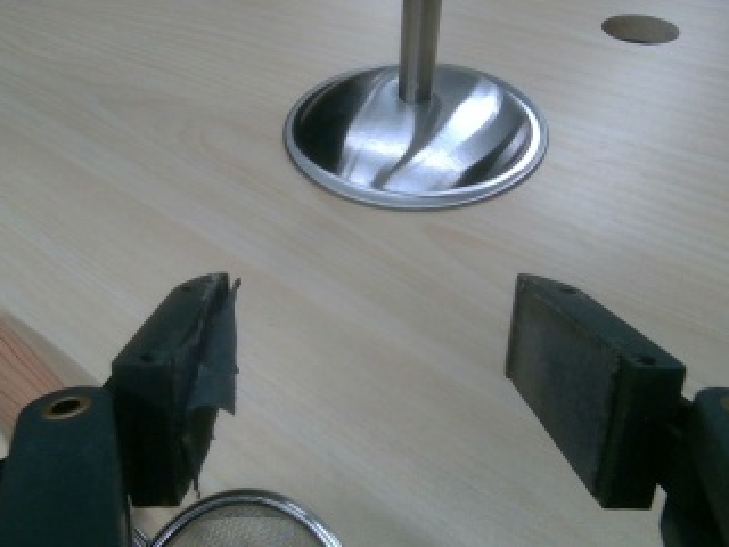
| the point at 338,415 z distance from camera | 17.4 cm |
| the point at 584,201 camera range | 24.6 cm |
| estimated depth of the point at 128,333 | 19.6 cm |
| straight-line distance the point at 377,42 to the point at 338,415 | 29.0 cm |
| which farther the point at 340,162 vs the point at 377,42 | the point at 377,42 |
